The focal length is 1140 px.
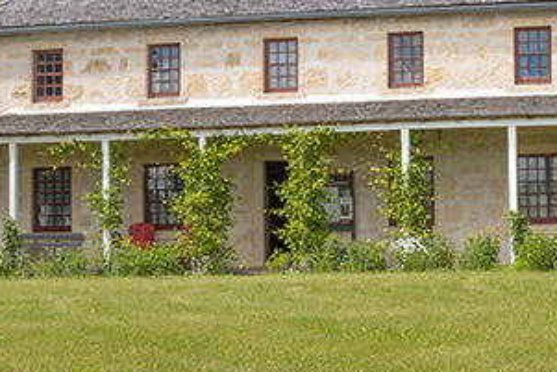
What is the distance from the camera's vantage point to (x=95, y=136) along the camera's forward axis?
23.8 meters

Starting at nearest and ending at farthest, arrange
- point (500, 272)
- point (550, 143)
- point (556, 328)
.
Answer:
1. point (556, 328)
2. point (500, 272)
3. point (550, 143)

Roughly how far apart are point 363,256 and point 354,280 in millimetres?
3358

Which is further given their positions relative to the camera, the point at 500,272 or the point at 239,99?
the point at 239,99

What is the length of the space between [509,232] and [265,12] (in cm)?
696

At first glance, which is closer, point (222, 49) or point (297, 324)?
point (297, 324)

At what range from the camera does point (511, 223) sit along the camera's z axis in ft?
68.9

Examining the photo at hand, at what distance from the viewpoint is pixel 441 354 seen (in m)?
10.2

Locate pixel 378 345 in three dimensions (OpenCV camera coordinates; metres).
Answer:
(0.95, 1.51, 10.80)

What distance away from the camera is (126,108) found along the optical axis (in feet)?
83.3

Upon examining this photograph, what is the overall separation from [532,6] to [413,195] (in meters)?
4.73

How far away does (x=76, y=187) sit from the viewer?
25.6 metres

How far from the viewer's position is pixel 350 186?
24236 millimetres

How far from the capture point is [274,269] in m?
22.5

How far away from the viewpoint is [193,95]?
25.0m

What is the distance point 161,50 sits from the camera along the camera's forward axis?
25.4m

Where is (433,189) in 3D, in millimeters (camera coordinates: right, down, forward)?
(3244, 76, 23691)

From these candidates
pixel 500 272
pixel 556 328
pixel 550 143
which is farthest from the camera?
pixel 550 143

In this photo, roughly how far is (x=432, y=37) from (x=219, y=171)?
525 centimetres

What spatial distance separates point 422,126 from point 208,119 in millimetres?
4495

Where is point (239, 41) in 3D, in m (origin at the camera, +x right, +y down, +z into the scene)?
(-0.83, -3.12, 24.83)

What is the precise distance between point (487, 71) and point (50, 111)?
31.7ft
